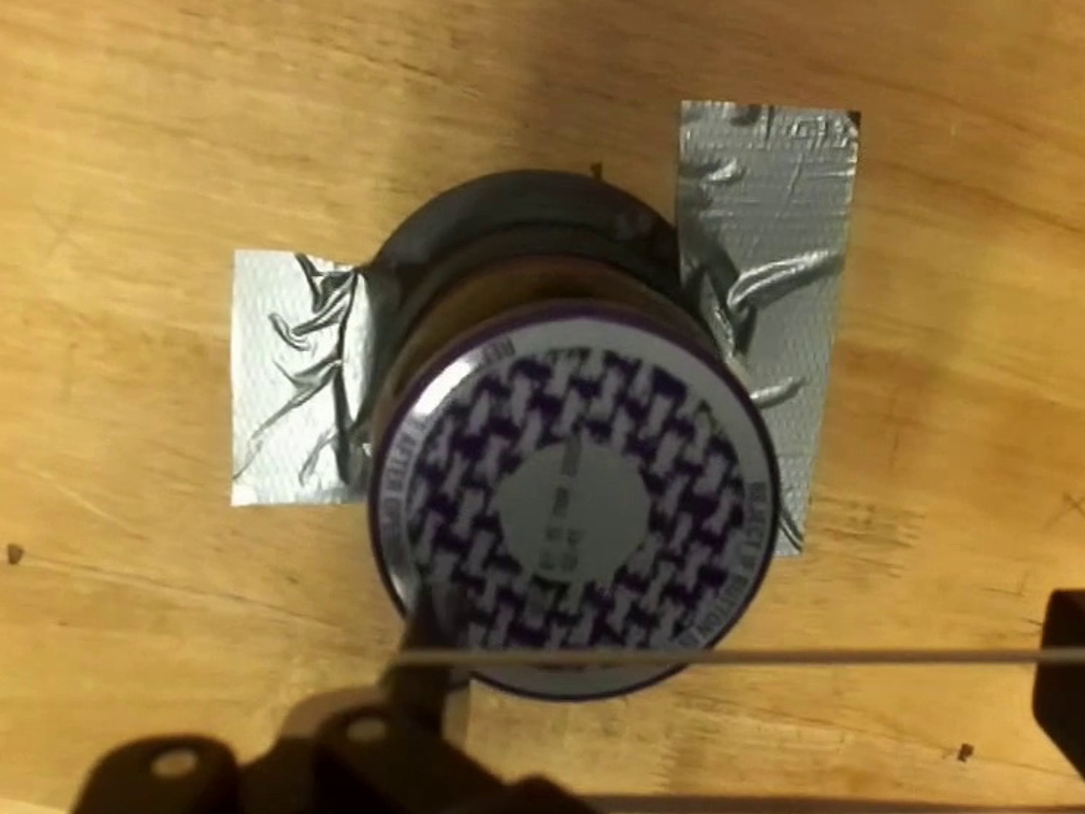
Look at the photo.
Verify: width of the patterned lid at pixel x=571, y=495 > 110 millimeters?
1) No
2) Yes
1) No
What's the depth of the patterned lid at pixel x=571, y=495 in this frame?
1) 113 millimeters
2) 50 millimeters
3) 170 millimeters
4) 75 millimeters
3) 170 millimeters
